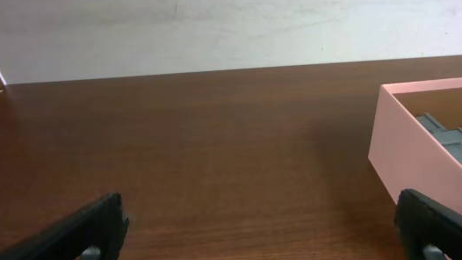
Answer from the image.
Query: What's the fingertip-to-target distance if the target is the box near [414, 164]? Round it.
Result: 22 centimetres
